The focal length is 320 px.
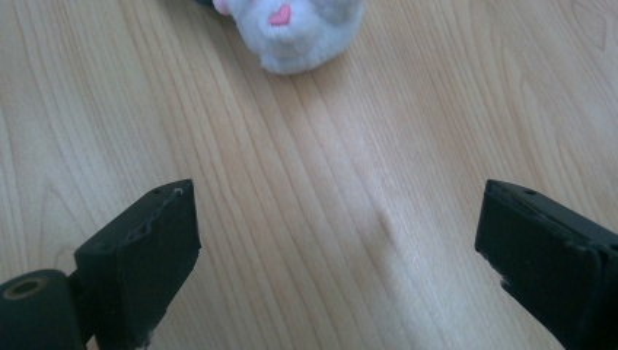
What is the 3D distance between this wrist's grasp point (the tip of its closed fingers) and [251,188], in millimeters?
48

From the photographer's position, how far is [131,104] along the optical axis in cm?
15.1

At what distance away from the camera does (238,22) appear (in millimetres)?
127

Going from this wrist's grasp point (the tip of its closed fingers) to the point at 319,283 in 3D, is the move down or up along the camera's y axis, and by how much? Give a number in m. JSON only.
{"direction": "down", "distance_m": 0.039}

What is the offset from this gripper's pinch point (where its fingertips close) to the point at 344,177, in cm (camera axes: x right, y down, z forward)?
(0.8, -0.8, 3.6)

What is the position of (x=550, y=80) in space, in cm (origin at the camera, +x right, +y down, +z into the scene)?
(12.6, -5.0, 16.4)

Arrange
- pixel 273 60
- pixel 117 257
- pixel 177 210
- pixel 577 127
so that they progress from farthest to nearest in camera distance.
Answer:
pixel 577 127, pixel 273 60, pixel 177 210, pixel 117 257

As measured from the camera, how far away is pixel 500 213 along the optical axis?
80mm

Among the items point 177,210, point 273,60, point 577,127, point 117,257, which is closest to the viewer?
point 117,257

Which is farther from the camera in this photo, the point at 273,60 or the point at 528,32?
the point at 528,32

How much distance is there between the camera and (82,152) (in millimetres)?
146

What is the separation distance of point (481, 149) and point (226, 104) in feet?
0.415

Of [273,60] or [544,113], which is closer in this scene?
[273,60]

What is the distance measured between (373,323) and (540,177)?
0.107m

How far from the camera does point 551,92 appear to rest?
0.162 m

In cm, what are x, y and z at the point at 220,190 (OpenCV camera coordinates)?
(-4.0, 0.7, 14.5)

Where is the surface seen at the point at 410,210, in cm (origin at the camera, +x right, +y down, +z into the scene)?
(4.8, 1.6, 14.7)

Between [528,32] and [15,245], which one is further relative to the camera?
[528,32]

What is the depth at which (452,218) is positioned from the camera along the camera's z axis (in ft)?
0.481

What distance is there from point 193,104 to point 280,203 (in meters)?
0.064

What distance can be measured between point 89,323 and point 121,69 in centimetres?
13.3

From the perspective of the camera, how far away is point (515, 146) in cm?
15.5

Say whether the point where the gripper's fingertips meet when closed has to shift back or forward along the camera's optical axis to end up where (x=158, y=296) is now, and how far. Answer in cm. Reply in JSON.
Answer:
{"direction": "back", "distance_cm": 4.1}

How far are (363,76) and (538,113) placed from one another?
0.091 metres

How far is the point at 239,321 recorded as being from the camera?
0.443 ft

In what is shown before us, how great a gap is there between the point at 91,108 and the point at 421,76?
0.534 feet

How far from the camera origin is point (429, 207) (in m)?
0.147
